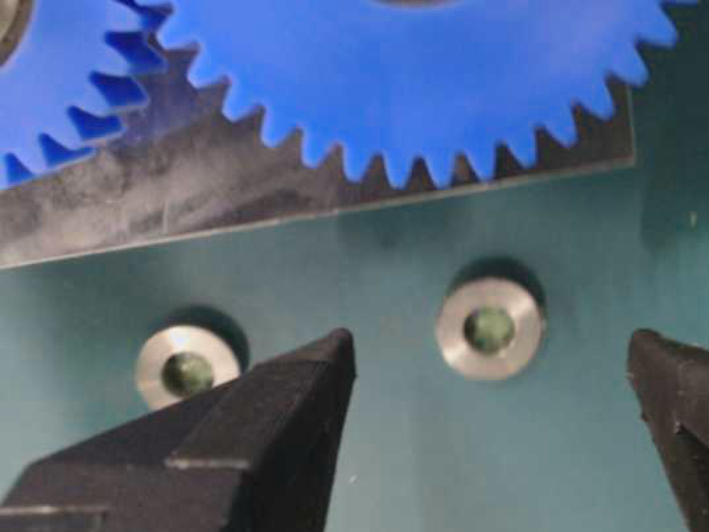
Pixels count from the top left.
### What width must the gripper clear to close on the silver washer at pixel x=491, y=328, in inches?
roughly 1.0 in

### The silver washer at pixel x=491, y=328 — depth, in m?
The camera is 0.205 m from the silver washer at pixel x=491, y=328.

